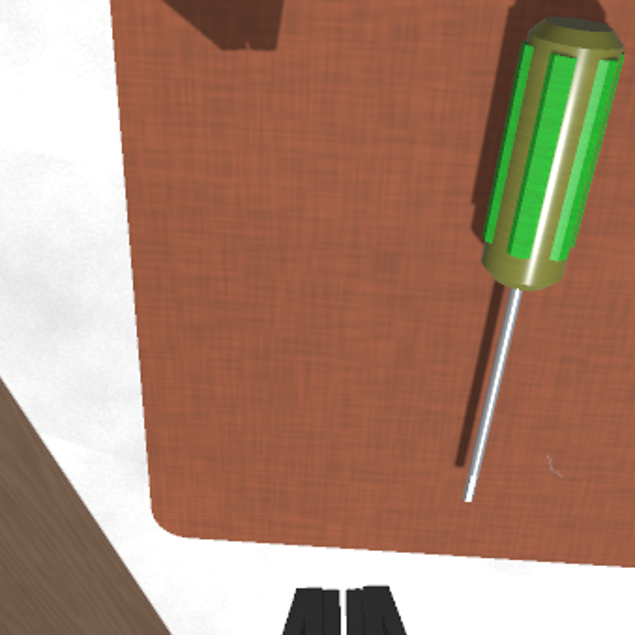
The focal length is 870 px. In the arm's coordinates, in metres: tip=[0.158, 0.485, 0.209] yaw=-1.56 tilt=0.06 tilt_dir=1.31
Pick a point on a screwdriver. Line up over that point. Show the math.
Screwdriver: at (544, 171)
Going straight down, the gripper lands at: (364, 221)
Gap right in the picture: about 0.040 m
Gap up in the picture: about 0.022 m
Picture right, in the arm's axes = (cos(yaw), sin(yaw)) = (cos(-1.56), sin(-1.56)) = (0.011, -1.000)
Picture up, in the arm's axes = (-sin(yaw), cos(yaw)) = (1.000, 0.011)
Move = gap right * picture right + gap up * picture up = 0.040 * (0.011, -1.000) + 0.022 * (1.000, 0.011) = (0.022, -0.040) m
Target = tip + move = (0.158, 0.485) + (0.022, -0.040) = (0.180, 0.445) m
Length of the move = sqrt(0.022^2 + (-0.040)^2) = 0.046 m
Already lined up (within 0.02 m)? 0.046 >= 0.02, so no
